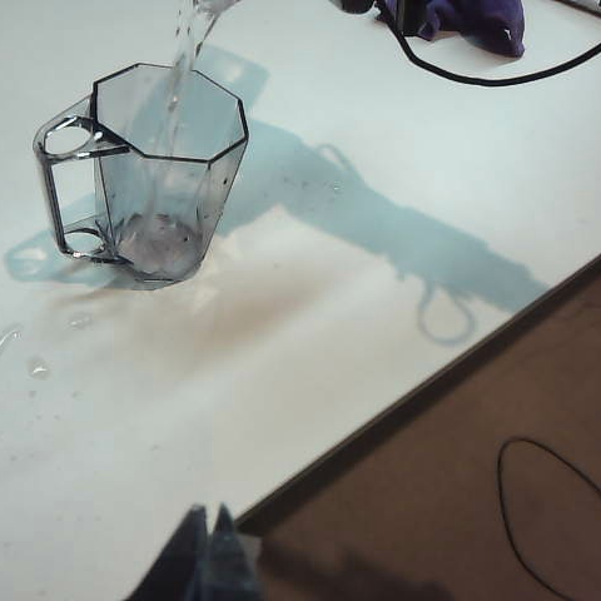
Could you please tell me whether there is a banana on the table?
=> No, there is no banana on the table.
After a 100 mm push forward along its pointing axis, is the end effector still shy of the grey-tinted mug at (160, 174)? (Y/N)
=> Y.
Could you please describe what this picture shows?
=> Water is being poured into a clear, grey-tinted angular mug on a white table, with shadows across the tabletop, a few droplets nearby, and dark gripper tips at the bottom edge.
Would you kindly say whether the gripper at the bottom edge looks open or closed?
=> Closed, or very nearly so.
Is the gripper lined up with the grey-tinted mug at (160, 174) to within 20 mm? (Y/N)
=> N.
